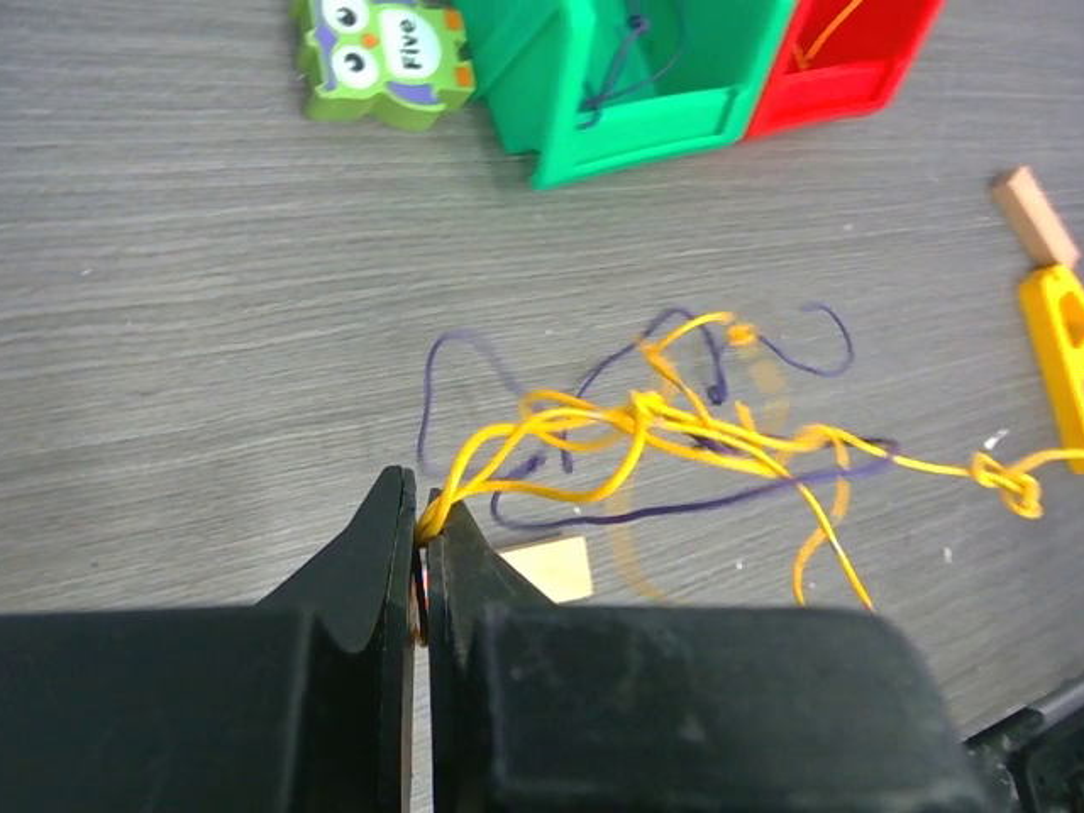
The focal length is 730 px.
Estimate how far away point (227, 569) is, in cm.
25.4
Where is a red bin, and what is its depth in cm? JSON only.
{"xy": [852, 38], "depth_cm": 39.0}
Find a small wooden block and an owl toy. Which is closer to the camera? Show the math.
Small wooden block: at (1022, 202), depth ≈ 47.0 cm
Owl toy: at (385, 66), depth ≈ 28.6 cm
Compare the depths: 28.6 < 47.0
Answer: owl toy
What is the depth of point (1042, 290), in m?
0.464
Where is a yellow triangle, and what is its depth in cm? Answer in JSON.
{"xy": [1078, 346], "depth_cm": 47.2}
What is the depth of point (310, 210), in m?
0.285
